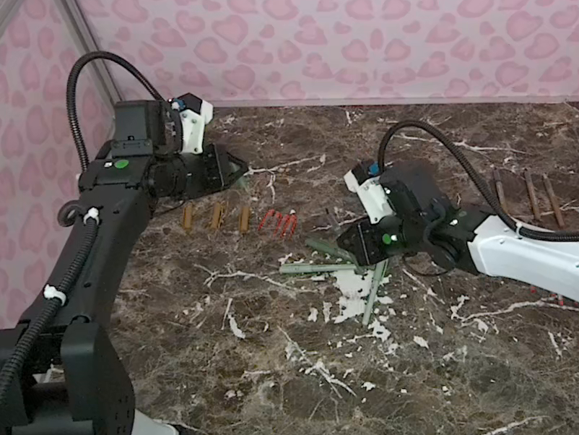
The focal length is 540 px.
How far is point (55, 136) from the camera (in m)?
1.028
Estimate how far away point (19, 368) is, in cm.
42.4
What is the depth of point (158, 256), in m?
0.989
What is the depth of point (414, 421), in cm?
81.1
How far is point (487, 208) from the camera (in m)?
0.669
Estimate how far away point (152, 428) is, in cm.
60.6
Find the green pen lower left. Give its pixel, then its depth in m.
(288, 267), 0.965 m
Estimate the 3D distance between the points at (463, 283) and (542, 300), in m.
0.136
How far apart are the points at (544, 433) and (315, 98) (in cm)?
79.8
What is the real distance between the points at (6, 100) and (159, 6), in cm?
33.2
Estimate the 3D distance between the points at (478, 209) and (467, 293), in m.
0.320
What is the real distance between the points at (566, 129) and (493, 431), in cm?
65.3
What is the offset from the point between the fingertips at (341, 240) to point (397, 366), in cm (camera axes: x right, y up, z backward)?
8.9, -19.9, 1.5
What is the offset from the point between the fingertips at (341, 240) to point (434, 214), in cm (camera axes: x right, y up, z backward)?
12.2, 6.2, 17.3
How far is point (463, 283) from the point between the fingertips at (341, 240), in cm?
24.2
